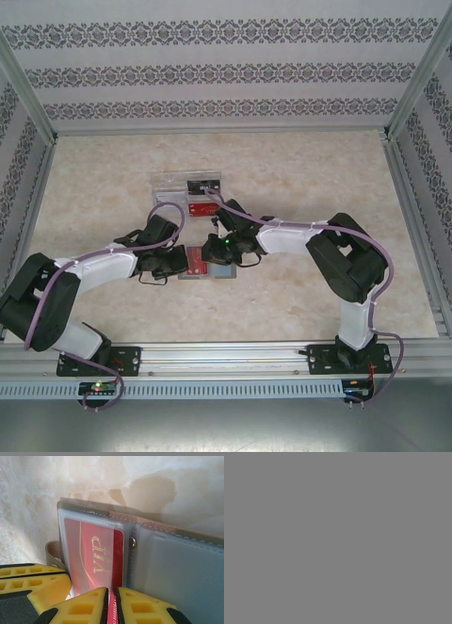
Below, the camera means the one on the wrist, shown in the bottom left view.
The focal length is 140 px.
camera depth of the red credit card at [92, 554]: 0.10 m
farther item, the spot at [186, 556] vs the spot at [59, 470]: the spot at [59, 470]
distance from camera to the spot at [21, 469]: 0.15 m
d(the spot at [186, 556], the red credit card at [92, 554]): 0.06 m
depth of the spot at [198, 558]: 0.06 m
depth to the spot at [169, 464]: 0.06 m
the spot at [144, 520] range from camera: 0.08 m
